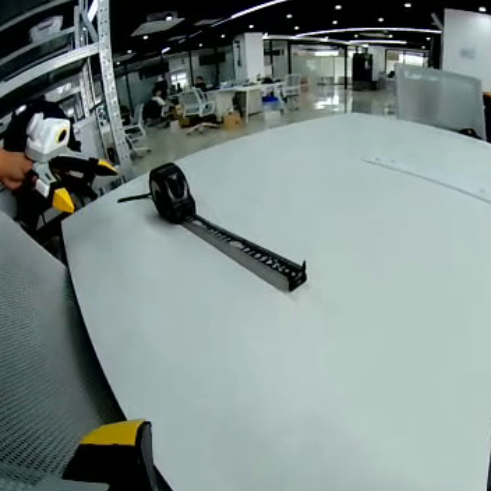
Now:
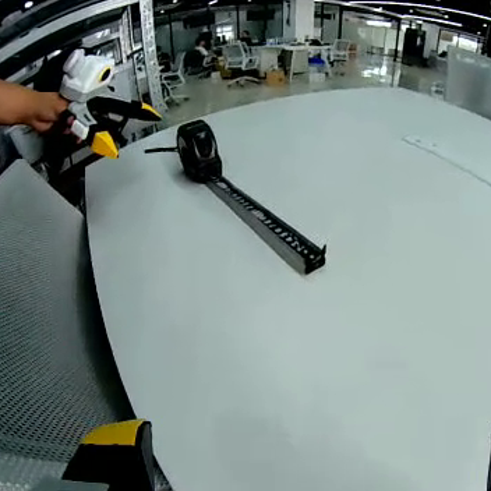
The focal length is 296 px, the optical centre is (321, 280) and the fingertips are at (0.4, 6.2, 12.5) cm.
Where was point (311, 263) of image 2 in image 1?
[293, 281]
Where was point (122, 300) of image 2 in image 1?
[113, 335]
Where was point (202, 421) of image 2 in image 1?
[206, 437]
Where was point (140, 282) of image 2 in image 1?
[130, 318]
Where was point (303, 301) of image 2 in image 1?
[289, 318]
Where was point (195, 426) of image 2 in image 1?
[200, 441]
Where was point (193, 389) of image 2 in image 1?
[193, 408]
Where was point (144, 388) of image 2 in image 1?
[145, 413]
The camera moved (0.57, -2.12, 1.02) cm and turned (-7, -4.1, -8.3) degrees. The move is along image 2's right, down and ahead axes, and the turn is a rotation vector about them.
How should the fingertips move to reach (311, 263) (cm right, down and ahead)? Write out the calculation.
Same point in image 1: (293, 281)
Lens distortion: small
With the camera's turn undone = (293, 281) rotated by (7, 4.1, 8.3) degrees = (317, 242)
Disparity in y = 242 − 263 = -21 px
Pixels from centre = 242 − 280 = -38 px
Depth = (focal length × move down − pixels from centre × move ahead) ÷ disparity = (296 × (-2.12) − (-38) × 1.02) ÷ (-21) = (-627.52 − (-38.76)) ÷ (-21) = -588.76 ÷ (-21) = 28.0 cm
Right of the camera = (x − centre x) × depth ÷ focal length = (311 − 321) × 28.0 ÷ 296 = -0.9 cm
Down from the camera = (y − centre y) × depth ÷ focal length = (263 − 280) × 28.0 ÷ 296 = -1.6 cm
Offset = (right, down, depth) − fingertips = (-0.9, -1.6, 28.0) − (0.4, 6.2, 12.5) = (-1.3, -7.8, 15.5) cm
Between the fingers? no
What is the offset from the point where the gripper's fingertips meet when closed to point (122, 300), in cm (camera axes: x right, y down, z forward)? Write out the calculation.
Same point in image 1: (113, 335)
Lens distortion: too large to triangulate
Depth ≈ 24.7 cm
Right of the camera ≈ -19.9 cm
Down from the camera ≈ 2.0 cm
Offset = (right, down, depth) − fingertips = (-19.9, 2.0, 24.7) − (0.4, 6.2, 12.5) = (-20.3, -4.2, 12.2) cm
Between the fingers? no
